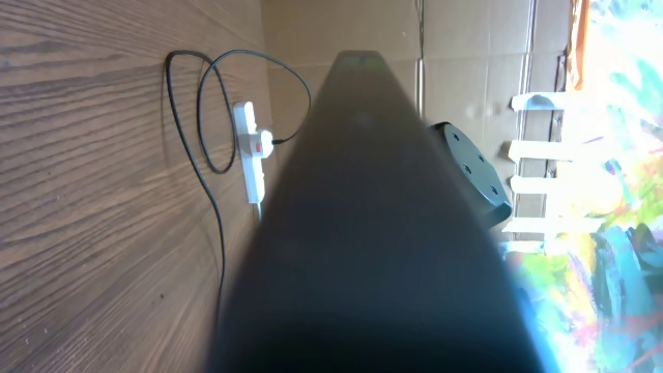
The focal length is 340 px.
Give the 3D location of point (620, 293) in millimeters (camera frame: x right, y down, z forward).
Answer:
(987, 365, 1143)

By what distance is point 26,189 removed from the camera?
20.9cm

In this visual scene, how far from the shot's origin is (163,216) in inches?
14.43

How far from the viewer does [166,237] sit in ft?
1.211

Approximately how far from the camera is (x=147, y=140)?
1.132 ft

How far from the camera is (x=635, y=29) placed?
3.015ft

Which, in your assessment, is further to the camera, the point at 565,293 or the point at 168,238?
the point at 565,293

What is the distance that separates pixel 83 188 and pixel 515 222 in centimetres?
114.0

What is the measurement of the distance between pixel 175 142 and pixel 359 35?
70.3cm

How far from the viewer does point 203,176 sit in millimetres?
479

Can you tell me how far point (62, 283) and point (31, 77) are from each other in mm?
139

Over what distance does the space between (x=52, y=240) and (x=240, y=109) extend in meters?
0.442

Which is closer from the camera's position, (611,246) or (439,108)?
(439,108)

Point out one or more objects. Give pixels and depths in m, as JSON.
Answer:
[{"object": "socket", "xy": [247, 135], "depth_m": 0.641}]

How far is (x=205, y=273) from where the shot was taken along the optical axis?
46.5cm

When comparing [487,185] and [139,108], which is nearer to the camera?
[487,185]

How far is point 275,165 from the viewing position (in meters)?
1.011

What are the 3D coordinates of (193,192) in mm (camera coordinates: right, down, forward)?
(-183, 6, 441)
